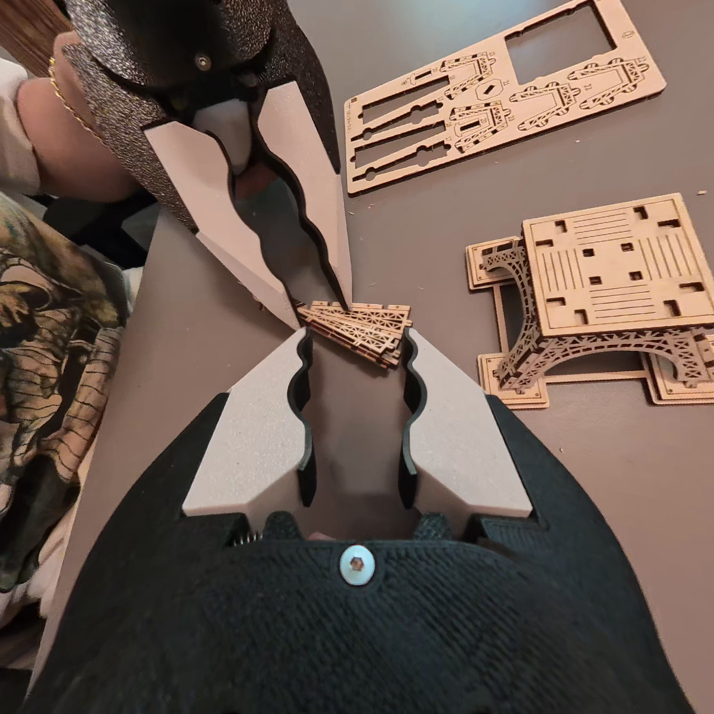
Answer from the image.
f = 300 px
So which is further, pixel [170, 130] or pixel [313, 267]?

pixel [313, 267]

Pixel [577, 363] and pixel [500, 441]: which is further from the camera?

pixel [577, 363]

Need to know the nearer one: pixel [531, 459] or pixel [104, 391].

pixel [531, 459]

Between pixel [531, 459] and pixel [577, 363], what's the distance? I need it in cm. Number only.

7.7

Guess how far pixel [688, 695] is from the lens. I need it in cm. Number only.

9.1

